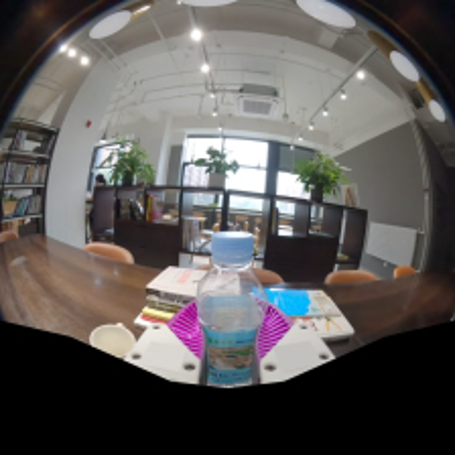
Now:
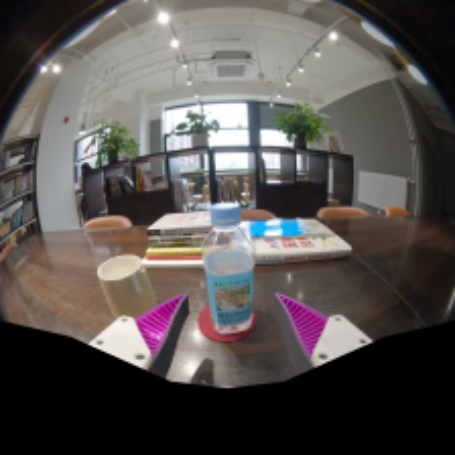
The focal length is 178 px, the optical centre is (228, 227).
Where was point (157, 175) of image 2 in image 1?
[170, 202]
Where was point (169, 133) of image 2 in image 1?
[188, 161]
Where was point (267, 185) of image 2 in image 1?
[278, 237]
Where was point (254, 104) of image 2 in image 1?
[275, 145]
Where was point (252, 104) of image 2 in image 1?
[273, 144]
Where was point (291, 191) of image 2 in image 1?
[302, 245]
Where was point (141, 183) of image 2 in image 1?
[151, 213]
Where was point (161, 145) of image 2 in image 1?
[179, 173]
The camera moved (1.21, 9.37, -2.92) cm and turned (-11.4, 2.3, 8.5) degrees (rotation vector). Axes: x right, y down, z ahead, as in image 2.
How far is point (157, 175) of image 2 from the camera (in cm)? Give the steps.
Same point in image 1: (170, 202)
Lens distortion: too large to triangulate
Depth ≈ 563.7 cm
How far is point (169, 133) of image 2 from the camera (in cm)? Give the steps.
Same point in image 1: (188, 161)
Lens distortion: too large to triangulate
Depth ≈ 564.7 cm
